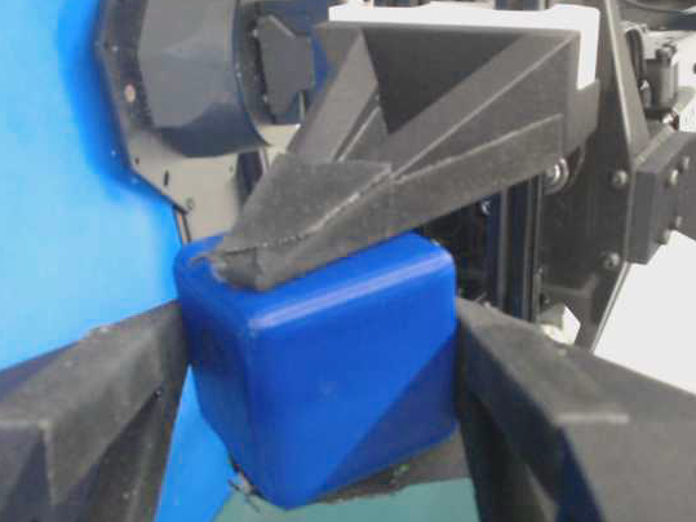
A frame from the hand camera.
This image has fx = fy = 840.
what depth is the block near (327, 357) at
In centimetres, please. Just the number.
13.0
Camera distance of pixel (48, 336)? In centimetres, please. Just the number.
50.8
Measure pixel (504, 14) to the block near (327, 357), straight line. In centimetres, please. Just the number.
9.0
